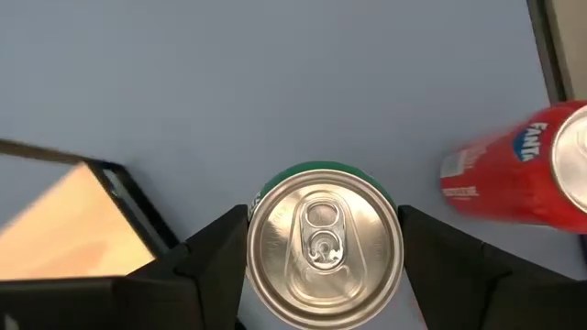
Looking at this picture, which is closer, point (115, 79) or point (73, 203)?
point (73, 203)

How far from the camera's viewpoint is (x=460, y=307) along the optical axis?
0.231ft

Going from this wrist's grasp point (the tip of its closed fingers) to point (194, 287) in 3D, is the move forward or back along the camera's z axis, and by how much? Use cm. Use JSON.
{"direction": "back", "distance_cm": 4.9}

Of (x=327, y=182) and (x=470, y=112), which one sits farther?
(x=470, y=112)

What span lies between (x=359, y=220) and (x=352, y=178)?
0.050ft

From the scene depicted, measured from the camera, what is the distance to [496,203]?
16.8cm

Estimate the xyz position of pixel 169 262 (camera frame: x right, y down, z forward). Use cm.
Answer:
(-2.8, 2.1, 6.5)

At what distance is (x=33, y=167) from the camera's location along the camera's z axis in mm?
278

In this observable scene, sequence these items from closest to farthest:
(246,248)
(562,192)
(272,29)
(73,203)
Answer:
(246,248), (562,192), (73,203), (272,29)

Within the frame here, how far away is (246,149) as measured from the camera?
26.8 cm

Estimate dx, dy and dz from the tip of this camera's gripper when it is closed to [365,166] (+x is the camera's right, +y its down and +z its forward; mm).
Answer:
(51, -20, 150)

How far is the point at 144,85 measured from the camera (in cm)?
28.3

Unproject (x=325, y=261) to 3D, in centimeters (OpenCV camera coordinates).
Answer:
(1.0, 3.2, 10.2)

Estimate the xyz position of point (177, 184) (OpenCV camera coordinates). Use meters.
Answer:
(-0.107, 0.015, 0.268)

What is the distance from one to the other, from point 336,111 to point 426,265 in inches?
7.88

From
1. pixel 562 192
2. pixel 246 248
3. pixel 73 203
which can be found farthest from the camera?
pixel 73 203

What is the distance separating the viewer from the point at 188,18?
0.954 feet

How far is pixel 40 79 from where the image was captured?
29.1 cm

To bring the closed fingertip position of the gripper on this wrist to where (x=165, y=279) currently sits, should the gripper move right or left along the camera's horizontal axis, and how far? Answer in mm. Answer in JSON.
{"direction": "left", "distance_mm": 35}

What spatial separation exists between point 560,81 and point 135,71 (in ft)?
1.269

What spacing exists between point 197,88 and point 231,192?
0.104 metres

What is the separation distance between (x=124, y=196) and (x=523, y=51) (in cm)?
37.7

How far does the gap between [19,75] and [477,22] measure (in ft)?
1.459

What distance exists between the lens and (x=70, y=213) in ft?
0.740

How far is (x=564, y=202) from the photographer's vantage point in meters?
0.134

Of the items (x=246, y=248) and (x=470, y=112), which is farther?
(x=470, y=112)

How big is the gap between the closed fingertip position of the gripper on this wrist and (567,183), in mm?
115
